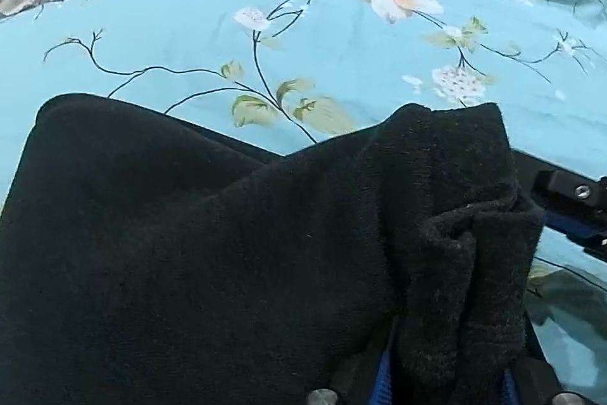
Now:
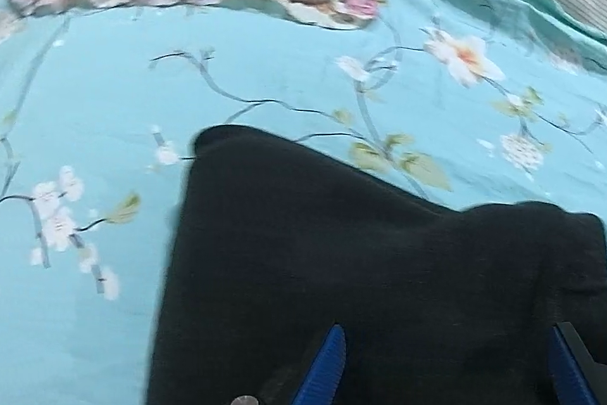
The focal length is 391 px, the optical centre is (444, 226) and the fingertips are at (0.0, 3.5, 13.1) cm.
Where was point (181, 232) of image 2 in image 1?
[2, 221]
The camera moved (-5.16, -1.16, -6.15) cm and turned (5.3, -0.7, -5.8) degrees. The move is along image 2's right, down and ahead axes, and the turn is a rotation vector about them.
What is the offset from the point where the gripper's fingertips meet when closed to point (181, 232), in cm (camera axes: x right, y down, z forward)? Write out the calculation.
Match in image 1: (2, 221)
Lens distortion: too large to triangulate
Estimated depth ≈ 13.2 cm
Right of the camera ≈ -10.6 cm
Down from the camera ≈ 0.3 cm
From the fingertips = (right, down, depth) − fingertips = (-10.6, 0.3, 13.2) − (0.0, 3.5, 13.1) = (-10.6, -3.2, 0.1) cm
Between the fingers? no
